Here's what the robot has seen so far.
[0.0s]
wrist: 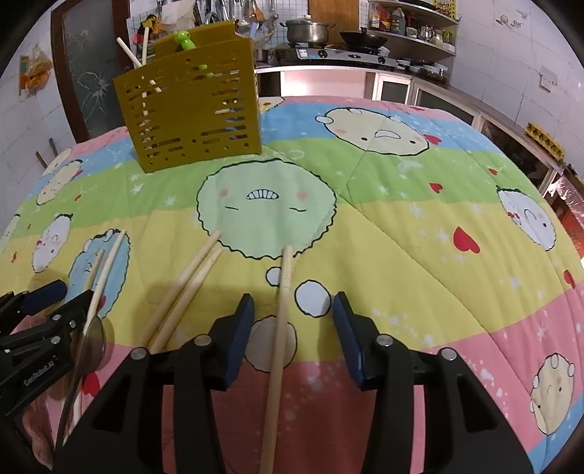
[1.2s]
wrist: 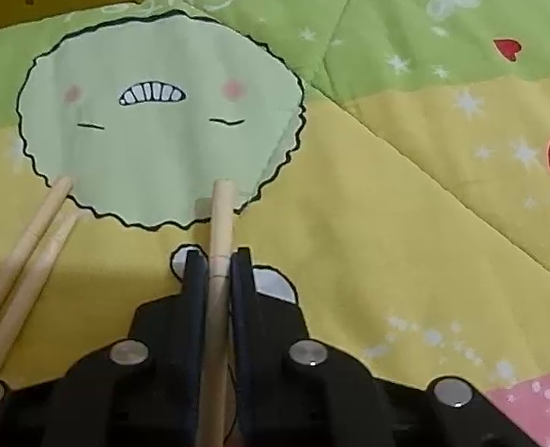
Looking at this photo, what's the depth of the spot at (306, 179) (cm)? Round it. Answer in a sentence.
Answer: From where the picture was taken, the spot at (306, 179) is about 15 centimeters away.
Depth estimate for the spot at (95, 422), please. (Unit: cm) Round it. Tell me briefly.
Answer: The camera depth at the spot at (95, 422) is 6 centimeters.
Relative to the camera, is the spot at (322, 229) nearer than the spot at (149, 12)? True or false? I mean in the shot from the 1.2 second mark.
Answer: true
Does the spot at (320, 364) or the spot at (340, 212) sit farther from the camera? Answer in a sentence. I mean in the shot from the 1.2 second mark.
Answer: Between the spot at (320, 364) and the spot at (340, 212), the greater distance from the camera belongs to the spot at (340, 212).
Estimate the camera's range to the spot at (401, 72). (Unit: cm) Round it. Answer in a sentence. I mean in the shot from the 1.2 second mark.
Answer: The spot at (401, 72) has a depth from the camera of 18 centimeters.
